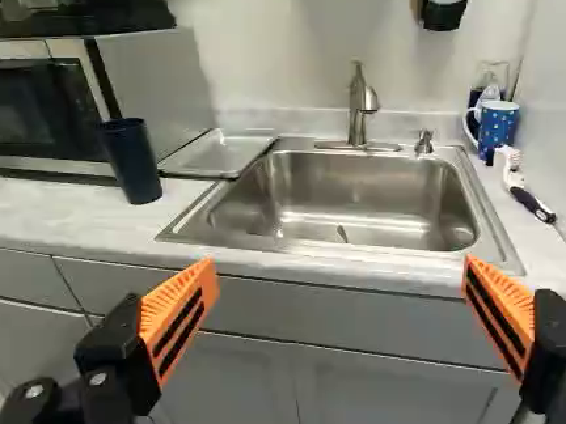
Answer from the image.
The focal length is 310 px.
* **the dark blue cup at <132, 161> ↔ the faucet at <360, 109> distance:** 53.1 centimetres
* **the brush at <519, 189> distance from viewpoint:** 56.6 centimetres
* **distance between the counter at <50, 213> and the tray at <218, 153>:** 39.7 centimetres
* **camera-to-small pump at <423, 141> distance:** 80.6 centimetres
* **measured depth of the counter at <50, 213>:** 72.4 centimetres
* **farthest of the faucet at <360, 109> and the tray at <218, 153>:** The tray
